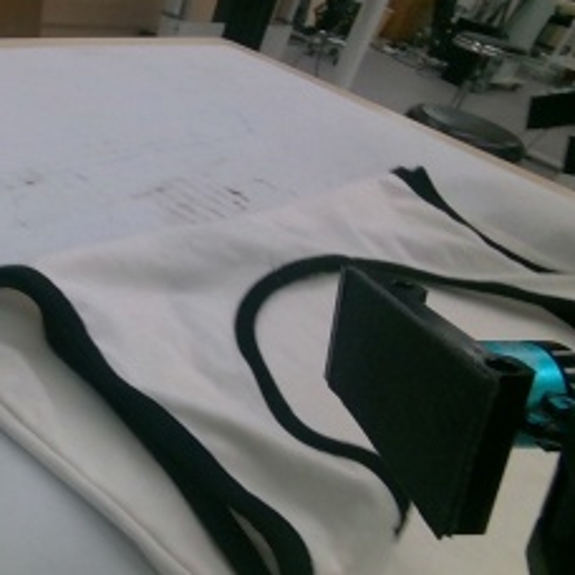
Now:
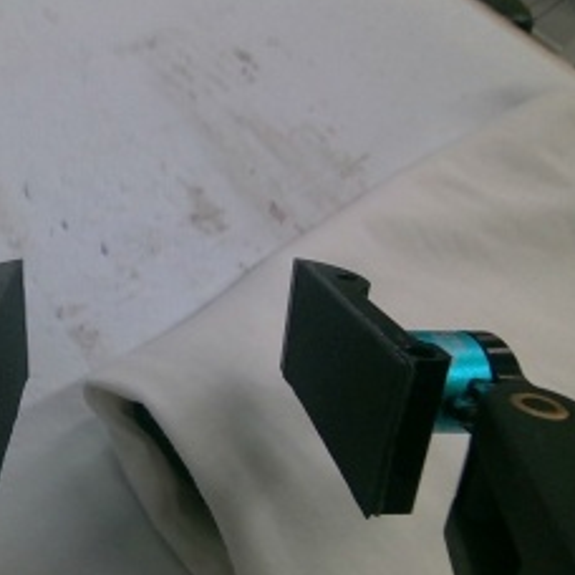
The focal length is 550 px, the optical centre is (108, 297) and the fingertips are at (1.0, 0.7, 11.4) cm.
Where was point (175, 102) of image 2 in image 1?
[180, 229]
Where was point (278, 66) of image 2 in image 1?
[265, 197]
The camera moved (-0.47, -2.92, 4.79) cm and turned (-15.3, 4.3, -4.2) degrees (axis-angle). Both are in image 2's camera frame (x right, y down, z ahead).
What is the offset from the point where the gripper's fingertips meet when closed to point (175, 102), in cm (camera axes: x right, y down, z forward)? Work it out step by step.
In image 1: (180, 229)
Lens distortion: small
With the camera's turn undone = (180, 229) rotated by (15.3, -4.3, 4.2) degrees = (152, 77)
Shift in y = 77 - 102 = -25 px
Pixels from centre = 77 - 297 = -220 px
Depth = (focal length * move down - pixels from centre * move ahead) / shift = (550 * (-2.92) - (-220) * 4.79) / (-25) = (-1606 - (-1053.8)) / (-25) = -552.2 / (-25) = 22.1 cm
Right of the camera = (x - centre x) * depth / focal length = (175 - 108) * 22.1 / 550 = 2.7 cm
Down from the camera = (y - centre y) * depth / focal length = (102 - 297) * 22.1 / 550 = -7.8 cm
From the fingertips = (right, down, depth) - fingertips = (2.7, -7.8, 22.1) - (1.0, 0.7, 11.4) = (1.7, -8.5, 10.7) cm
Between the fingers? no
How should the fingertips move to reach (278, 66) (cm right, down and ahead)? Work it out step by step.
In image 1: (265, 197)
Lens distortion: small
With the camera's turn undone = (265, 197) rotated by (15.3, -4.3, 4.2) degrees = (245, 49)
Shift in x = 245 - 278 = -33 px
Pixels from centre = 245 - 108 = 137 px
Depth = (focal length * move right - pixels from centre * move ahead) / shift = (550 * (-0.47) - 137 * 4.79) / (-33) = (-258.5 - 656.23) / (-33) = -914.73 / (-33) = 27.7 cm
Right of the camera = (x - centre x) * depth / focal length = (278 - 108) * 27.7 / 550 = 8.6 cm
Down from the camera = (y - centre y) * depth / focal length = (66 - 297) * 27.7 / 550 = -11.6 cm
From the fingertips = (right, down, depth) - fingertips = (8.6, -11.6, 27.7) - (1.0, 0.7, 11.4) = (7.6, -12.3, 16.3) cm
Between the fingers? no
